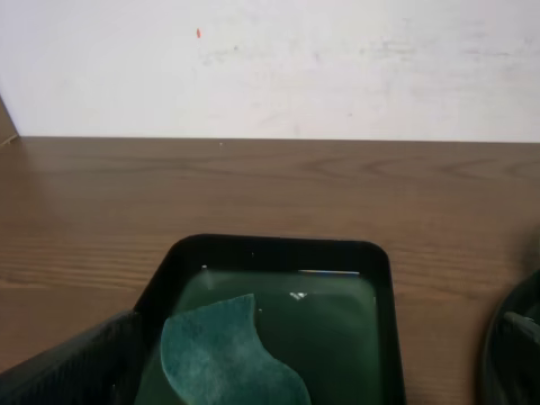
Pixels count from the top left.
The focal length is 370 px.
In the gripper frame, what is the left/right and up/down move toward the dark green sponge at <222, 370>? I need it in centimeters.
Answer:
6.8 cm left, 15.0 cm down.
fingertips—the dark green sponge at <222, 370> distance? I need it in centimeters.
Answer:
Approx. 19.8 cm.
